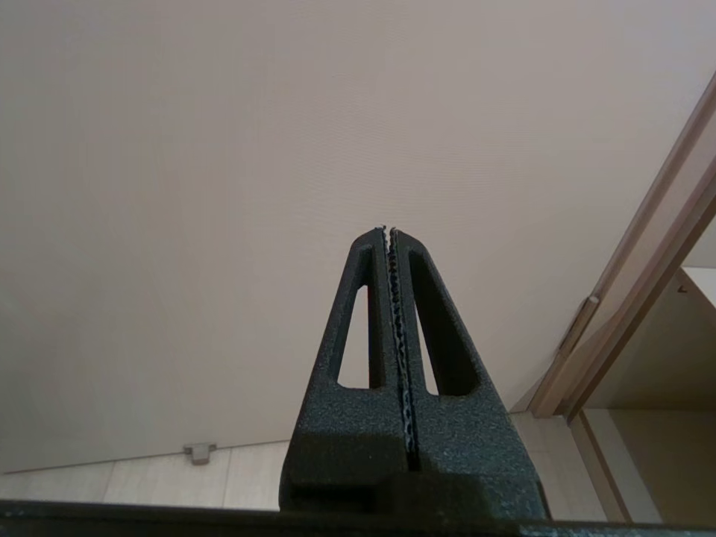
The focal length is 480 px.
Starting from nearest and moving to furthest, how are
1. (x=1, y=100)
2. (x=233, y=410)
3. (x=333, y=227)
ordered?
(x=1, y=100) < (x=333, y=227) < (x=233, y=410)

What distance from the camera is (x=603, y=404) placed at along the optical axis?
856mm

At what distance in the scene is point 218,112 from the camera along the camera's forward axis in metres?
0.430

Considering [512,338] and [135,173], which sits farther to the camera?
[512,338]

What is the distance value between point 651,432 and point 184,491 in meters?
0.774

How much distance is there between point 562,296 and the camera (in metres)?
0.660

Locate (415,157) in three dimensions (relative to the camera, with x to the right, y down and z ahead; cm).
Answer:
(5.6, -11.2, 48.8)

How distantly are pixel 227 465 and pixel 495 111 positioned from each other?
665mm

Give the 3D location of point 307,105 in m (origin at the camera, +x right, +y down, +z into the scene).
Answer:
(-0.047, -0.148, 0.437)

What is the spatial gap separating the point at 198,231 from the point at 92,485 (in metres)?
0.527

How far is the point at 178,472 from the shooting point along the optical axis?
2.538 ft

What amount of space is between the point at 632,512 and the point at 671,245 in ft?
1.323

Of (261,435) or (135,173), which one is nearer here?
(135,173)

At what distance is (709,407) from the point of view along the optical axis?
885 mm

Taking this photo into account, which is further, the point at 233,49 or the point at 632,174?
the point at 632,174

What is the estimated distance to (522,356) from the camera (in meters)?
0.739

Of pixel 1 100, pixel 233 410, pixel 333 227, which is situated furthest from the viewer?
pixel 233 410

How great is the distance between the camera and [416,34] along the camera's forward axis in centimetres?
41.0

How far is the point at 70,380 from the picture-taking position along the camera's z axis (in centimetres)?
63.7

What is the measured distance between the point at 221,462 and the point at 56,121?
0.582 meters

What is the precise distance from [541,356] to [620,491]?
0.231 m

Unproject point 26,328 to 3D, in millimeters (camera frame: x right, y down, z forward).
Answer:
(-404, 73, 567)

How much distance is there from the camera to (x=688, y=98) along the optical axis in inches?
19.14
